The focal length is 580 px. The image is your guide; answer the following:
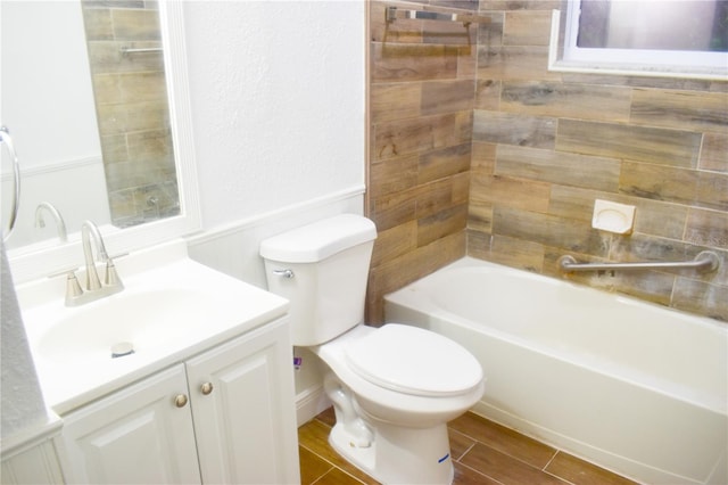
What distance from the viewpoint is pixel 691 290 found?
237 centimetres

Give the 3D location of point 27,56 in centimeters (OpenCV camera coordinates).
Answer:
(-79, -44, 138)

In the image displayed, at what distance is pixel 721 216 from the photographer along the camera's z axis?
2.22 metres

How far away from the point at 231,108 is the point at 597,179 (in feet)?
5.16

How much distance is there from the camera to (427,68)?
2.40m

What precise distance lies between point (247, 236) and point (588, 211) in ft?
4.93

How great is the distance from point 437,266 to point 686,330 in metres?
1.08

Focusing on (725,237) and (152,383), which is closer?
(152,383)

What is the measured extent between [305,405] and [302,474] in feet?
0.99

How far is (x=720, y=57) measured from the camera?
2.17m

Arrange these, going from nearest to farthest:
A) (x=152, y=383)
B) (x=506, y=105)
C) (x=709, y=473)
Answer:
1. (x=152, y=383)
2. (x=709, y=473)
3. (x=506, y=105)

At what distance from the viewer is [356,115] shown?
2.21 meters

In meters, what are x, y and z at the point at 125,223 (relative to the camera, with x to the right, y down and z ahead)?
(-0.67, -0.05, 1.64)

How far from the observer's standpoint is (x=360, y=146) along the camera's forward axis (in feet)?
7.38

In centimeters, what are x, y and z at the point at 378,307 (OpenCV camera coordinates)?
(6, 28, 251)

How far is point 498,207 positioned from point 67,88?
6.45ft

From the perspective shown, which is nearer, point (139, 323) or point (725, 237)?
point (139, 323)

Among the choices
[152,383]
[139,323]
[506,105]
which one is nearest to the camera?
[152,383]

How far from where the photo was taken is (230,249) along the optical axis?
1.88 metres

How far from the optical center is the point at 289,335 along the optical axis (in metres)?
1.53

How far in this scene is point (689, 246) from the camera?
2326 mm

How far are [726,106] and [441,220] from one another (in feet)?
3.96

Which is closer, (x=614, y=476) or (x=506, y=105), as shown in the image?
(x=614, y=476)
